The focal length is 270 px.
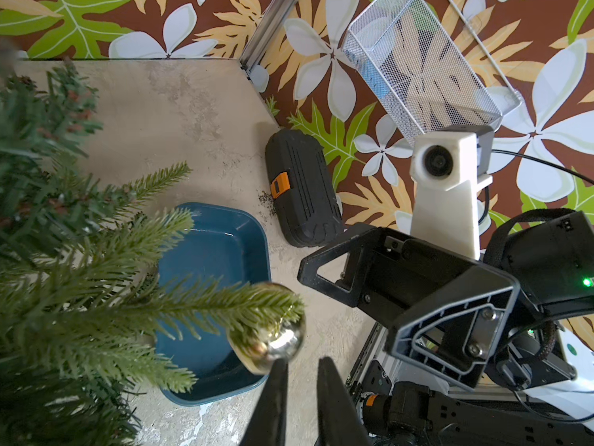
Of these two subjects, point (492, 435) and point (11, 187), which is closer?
point (11, 187)

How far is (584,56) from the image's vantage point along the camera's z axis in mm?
382

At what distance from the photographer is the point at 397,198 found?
2.104 ft

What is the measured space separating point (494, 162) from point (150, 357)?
60.3 centimetres

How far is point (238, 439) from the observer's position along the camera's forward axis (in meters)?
0.38

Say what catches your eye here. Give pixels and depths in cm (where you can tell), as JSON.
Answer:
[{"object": "black case", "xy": [303, 189], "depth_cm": 55.7}, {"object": "empty dark blue tray", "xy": [212, 243], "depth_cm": 45.8}, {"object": "gold ornament", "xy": [270, 342]}]

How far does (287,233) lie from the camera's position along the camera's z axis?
550 mm

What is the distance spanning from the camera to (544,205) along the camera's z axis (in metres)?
0.48

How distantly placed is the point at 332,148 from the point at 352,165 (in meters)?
0.07

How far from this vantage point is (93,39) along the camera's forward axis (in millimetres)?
433

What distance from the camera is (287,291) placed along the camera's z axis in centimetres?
12.0

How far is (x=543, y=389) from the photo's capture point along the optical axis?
232 millimetres

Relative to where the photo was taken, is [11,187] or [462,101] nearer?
[11,187]

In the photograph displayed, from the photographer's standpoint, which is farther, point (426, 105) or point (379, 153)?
point (379, 153)

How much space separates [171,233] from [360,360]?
56.5 centimetres

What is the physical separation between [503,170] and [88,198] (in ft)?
2.02

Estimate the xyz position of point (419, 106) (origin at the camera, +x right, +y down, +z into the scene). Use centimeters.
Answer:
(25.0, -22.3, 53.6)

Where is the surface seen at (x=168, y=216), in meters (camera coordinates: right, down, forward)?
(-0.067, -0.003, 0.141)
